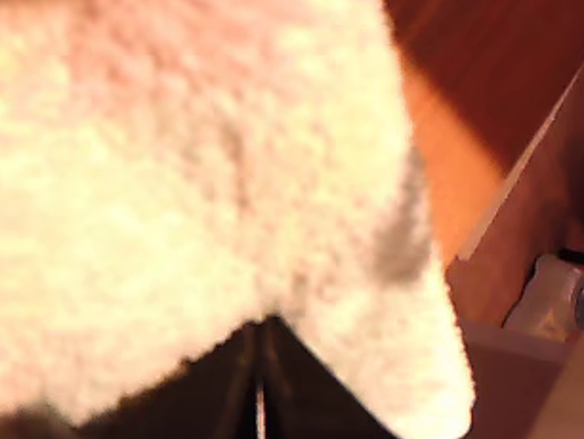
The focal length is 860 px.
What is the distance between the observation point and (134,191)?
113mm

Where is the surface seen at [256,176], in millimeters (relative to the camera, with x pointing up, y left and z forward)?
(6, 5, 122)

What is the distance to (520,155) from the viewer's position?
0.198 m

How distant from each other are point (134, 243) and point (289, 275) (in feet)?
0.086

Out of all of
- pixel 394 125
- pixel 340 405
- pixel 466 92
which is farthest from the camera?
pixel 466 92

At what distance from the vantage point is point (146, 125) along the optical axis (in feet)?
0.369

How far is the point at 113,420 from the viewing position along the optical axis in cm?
11.5

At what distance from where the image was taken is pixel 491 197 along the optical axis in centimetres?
19.2

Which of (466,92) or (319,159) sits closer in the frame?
(319,159)

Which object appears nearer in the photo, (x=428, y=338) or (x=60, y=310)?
(x=60, y=310)

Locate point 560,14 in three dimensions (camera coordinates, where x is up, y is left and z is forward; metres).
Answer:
(0.047, -0.061, 0.200)

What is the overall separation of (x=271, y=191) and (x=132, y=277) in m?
0.024

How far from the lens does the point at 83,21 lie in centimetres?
10.6

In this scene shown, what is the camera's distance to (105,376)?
0.113 m

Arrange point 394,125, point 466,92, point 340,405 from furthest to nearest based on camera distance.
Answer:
point 466,92
point 394,125
point 340,405

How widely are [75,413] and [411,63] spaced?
8.9cm

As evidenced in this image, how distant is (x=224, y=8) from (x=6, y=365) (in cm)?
5.4

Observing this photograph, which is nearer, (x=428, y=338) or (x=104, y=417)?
(x=104, y=417)

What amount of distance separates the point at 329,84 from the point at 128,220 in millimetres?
36

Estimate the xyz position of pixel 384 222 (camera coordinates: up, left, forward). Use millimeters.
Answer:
(0, -14, 137)

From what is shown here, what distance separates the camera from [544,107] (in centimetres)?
20.3

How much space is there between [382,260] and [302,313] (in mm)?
16

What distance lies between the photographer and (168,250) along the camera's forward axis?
0.381 ft
